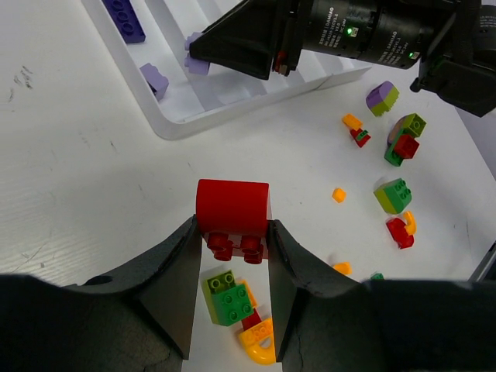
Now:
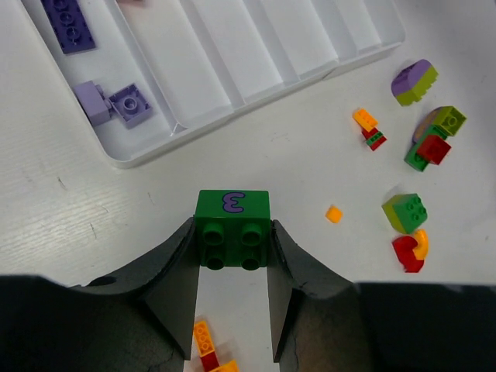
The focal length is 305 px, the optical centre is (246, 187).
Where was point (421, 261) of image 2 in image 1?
[412, 238]
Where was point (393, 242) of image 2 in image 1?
[386, 223]
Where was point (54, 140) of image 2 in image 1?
[108, 110]
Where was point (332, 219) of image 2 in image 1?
[337, 199]
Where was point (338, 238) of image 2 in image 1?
[344, 216]
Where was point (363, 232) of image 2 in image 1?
[362, 213]
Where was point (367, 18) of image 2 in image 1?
hidden
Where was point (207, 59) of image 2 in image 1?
hidden
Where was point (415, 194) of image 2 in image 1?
[400, 179]
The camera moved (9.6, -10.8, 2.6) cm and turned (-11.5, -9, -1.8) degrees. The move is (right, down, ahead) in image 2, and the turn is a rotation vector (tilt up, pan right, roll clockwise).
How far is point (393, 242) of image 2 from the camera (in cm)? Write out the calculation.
Same point in image 1: (386, 223)
Lens distortion: small
With the camera's turn undone = (386, 223) rotated by (11.5, 9, 1.8) degrees = (448, 167)
Parallax in y = 167 − 242 = -75 px
Pixels from centre = 167 − 187 = -20 px
Depth = (focal length × move down − pixels from centre × move ahead) / parallax = (305 × (-10.8) − (-20) × 2.6) / (-75) = (-3294 − (-52)) / (-75) = -3242 / (-75) = 43.2 cm
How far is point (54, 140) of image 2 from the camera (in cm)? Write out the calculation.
Same point in image 1: (108, 110)
Lens distortion: small
With the camera's turn undone = (108, 110) rotated by (11.5, 9, 1.8) degrees = (158, 43)
Parallax in x = 158 − 54 = 104 px
Pixels from centre = 158 − 246 = -88 px
Depth = (focal length × move right − pixels from centre × move ahead) / parallax = (305 × 9.6 − (-88) × 2.6) / 104 = (2928 − (-228.8)) / 104 = 3156.8 / 104 = 30.4 cm
